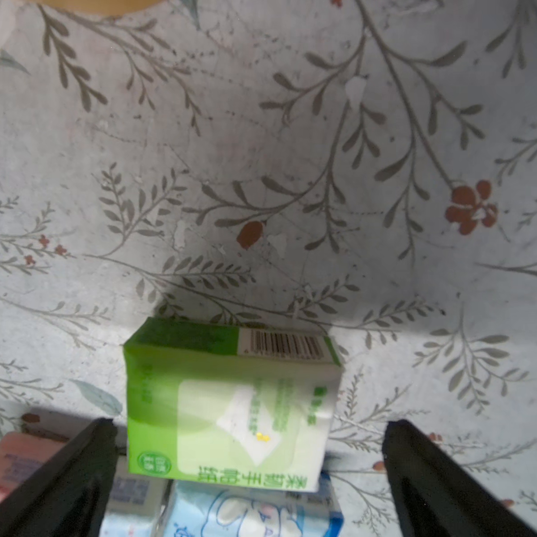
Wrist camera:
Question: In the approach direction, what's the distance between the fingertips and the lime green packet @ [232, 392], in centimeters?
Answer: 0.8 centimeters

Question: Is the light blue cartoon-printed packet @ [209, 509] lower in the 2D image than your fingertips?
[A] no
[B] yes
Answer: B

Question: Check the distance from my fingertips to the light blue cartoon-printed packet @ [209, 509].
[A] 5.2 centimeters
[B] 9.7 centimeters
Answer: A

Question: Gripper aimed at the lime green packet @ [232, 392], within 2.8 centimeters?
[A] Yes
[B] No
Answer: A

